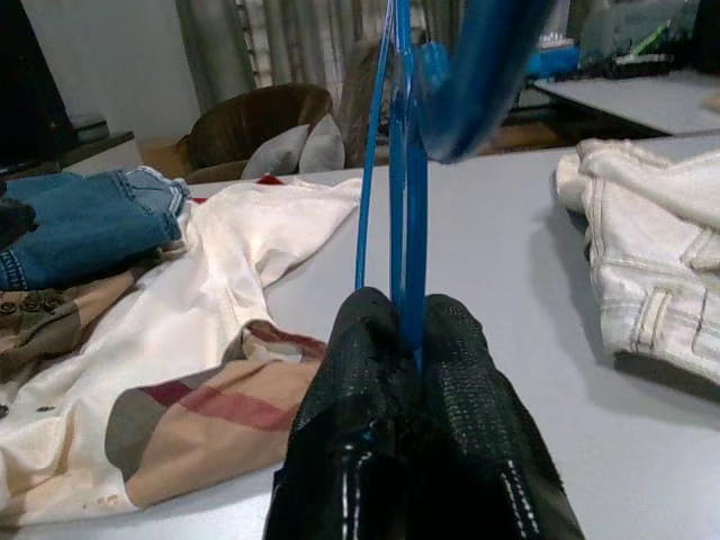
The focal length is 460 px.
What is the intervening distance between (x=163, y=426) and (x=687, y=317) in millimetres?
296

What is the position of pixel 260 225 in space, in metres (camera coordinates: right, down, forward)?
(-0.112, -0.046, 0.509)

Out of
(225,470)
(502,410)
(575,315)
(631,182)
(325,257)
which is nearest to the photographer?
(502,410)

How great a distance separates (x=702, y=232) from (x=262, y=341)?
323mm

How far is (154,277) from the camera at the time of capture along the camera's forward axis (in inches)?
14.55

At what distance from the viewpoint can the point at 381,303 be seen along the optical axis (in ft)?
0.26

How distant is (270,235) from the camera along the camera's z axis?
0.49 meters

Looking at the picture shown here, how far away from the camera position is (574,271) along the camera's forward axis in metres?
0.38

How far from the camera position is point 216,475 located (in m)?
0.23

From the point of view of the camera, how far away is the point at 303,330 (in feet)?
1.14

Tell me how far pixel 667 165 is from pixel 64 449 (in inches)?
21.46

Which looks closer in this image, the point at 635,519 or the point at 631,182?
the point at 635,519

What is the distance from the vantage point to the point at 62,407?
0.864 feet

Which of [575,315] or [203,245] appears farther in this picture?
[203,245]

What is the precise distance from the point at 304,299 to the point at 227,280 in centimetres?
6.8

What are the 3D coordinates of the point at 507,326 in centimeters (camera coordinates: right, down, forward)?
(10.6, 4.3, 32.8)

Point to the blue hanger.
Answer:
[402,135]

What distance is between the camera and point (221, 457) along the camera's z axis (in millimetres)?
232
